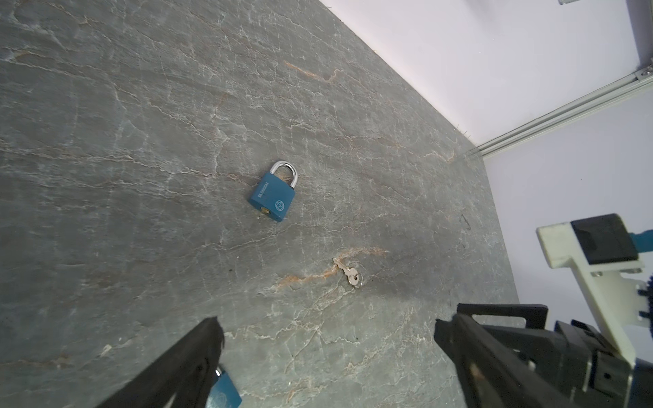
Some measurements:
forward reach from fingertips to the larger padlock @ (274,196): 14.7 cm.
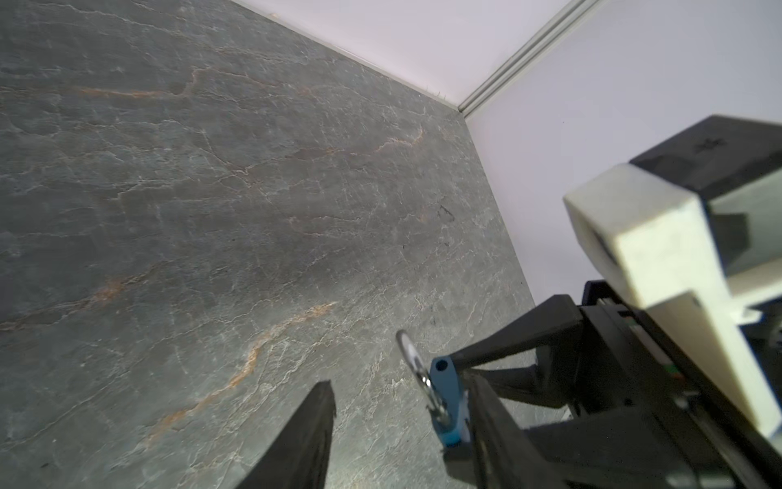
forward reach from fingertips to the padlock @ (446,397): 2.5 cm.
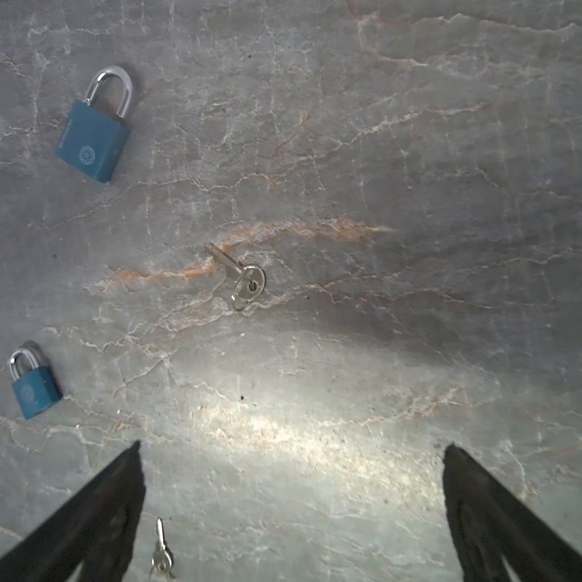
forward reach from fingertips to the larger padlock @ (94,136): 14.9 cm.
